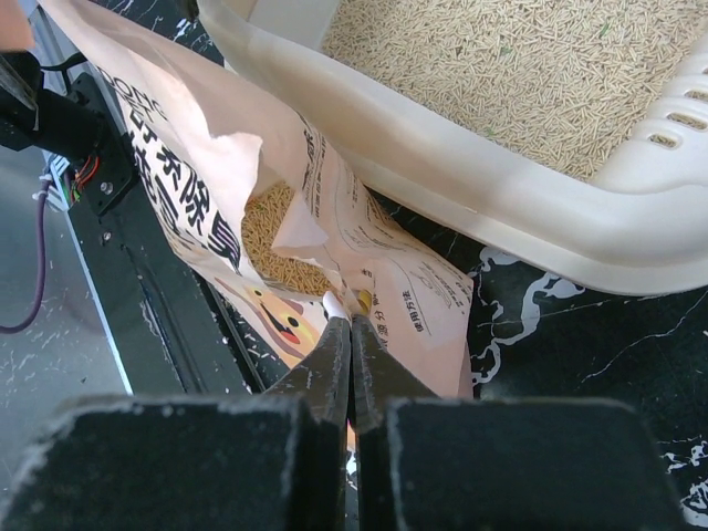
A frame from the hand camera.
Input: Does the spot at (x=11, y=366) or the spot at (x=443, y=271) sit farther from the camera? Tell me briefly.
Output: Farther: the spot at (x=11, y=366)
Input: What is the Euclidean distance between the spot at (x=91, y=415) and the spot at (x=438, y=346)? Tell me briefly.
Output: Approximately 17.6 cm.
Input: Looking at this photo, what's the depth of the spot at (x=556, y=230)? Answer in a sentence.
Output: The depth is 19.6 cm.
Input: Let me check the distance from the spot at (x=443, y=271) to the spot at (x=556, y=230). Tell me briefly.
Output: 6.1 cm
Input: Let me know whether the spot at (x=91, y=415) is farther from the camera than 8 cm. (yes/no)
Output: no
Input: Out of the spot at (x=599, y=79) and the spot at (x=271, y=186), which one is the farther away? Answer in a sentence.
Output: The spot at (x=599, y=79) is more distant.
Input: Is the gap between the camera and the spot at (x=438, y=346) smaller than 10 cm? (yes/no)
Output: no
Input: Find the real distance, not the image one, between the spot at (x=271, y=186) and the spot at (x=599, y=79). Tell me briefly.
Output: About 24.5 cm apart.
